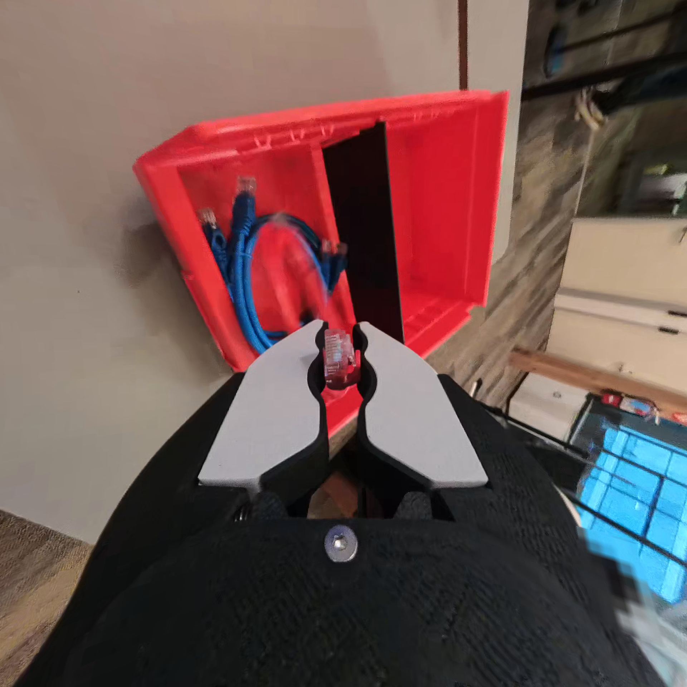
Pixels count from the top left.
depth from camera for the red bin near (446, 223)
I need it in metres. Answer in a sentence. The camera sees the red bin near (446, 223) at a depth of 0.341 m.
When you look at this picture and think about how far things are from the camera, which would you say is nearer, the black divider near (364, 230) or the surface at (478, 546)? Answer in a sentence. Of the two, the black divider near (364, 230) and the surface at (478, 546), the one nearest the camera is the surface at (478, 546).
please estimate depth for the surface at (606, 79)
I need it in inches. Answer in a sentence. The distance from the camera to the surface at (606, 79) is 50.6 in.
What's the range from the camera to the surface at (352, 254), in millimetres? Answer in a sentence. The camera is separated from the surface at (352, 254) by 290 mm.
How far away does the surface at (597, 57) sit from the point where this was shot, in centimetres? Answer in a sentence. Along the camera's viewing axis, the surface at (597, 57) is 230.4 cm out.
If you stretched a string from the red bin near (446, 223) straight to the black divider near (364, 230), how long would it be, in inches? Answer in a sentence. The distance of the red bin near (446, 223) from the black divider near (364, 230) is about 5.4 in.
